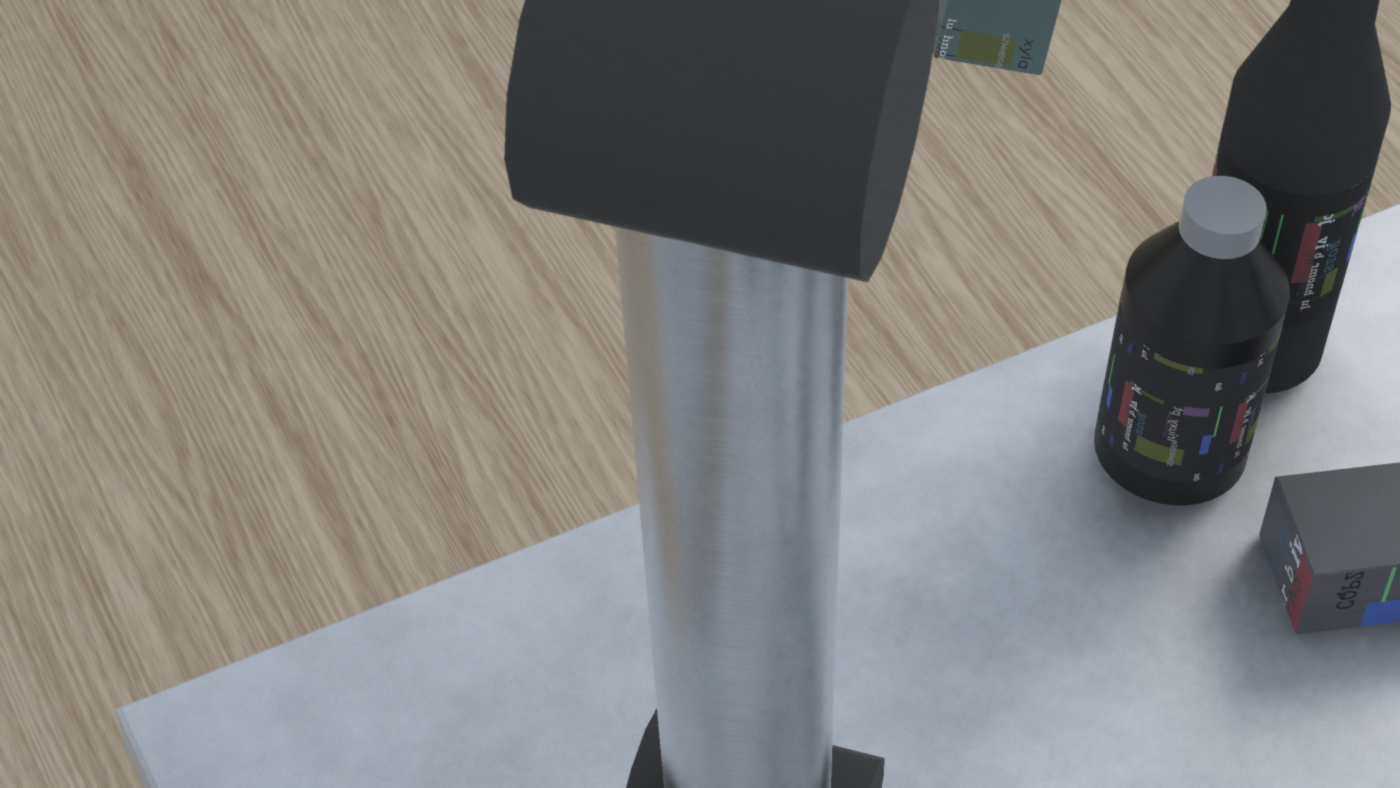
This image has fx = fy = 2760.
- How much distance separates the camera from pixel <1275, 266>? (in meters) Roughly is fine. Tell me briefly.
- The distance from the camera to pixel <1275, 266> is 1.0 m.
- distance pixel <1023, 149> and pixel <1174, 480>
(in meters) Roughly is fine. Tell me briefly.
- The distance separating pixel <1023, 149> and pixel <1174, 480> is roughly 1.3 m.
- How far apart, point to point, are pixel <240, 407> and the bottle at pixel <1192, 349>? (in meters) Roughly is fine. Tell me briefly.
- Between pixel <240, 407> and the bottle at pixel <1192, 349>, the distance is 1.3 m.
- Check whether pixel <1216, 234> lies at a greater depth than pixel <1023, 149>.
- no
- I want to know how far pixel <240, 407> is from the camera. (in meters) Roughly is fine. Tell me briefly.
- The depth of pixel <240, 407> is 2.2 m.
